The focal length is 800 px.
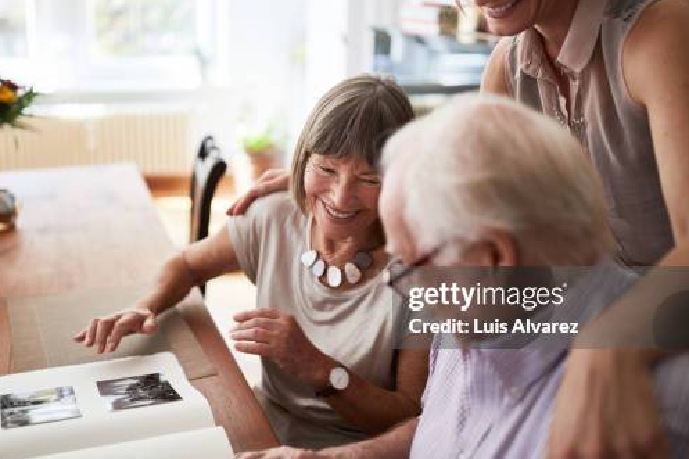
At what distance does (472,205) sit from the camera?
2.38ft

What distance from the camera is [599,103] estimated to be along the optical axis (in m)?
1.21

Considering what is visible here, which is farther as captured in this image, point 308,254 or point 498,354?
point 308,254

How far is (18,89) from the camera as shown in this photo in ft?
7.53

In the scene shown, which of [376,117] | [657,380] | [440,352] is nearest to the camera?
[657,380]

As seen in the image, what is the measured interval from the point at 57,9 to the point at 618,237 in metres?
4.68

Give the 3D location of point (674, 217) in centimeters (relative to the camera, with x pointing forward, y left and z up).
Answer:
(87, -35, 1)

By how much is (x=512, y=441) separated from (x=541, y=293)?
0.18m

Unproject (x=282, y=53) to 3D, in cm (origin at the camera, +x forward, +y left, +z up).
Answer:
(557, 44, 124)

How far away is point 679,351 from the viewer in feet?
2.39

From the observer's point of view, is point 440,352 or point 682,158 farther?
point 440,352

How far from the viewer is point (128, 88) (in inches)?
214

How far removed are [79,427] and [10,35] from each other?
467 centimetres

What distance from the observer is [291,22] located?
551cm

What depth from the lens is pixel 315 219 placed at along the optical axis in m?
1.55

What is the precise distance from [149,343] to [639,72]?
3.00ft

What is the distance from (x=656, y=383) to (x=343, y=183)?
0.76 m

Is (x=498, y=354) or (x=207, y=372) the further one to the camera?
(x=207, y=372)

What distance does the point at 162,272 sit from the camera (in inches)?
63.2

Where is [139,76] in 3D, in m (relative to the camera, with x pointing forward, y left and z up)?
(5.51, 1.43, 1.07)

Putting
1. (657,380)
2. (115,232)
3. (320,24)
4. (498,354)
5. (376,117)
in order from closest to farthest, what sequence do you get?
(657,380) < (498,354) < (376,117) < (115,232) < (320,24)

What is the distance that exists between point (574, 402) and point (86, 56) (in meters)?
5.22

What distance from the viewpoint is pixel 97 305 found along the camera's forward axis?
159 cm
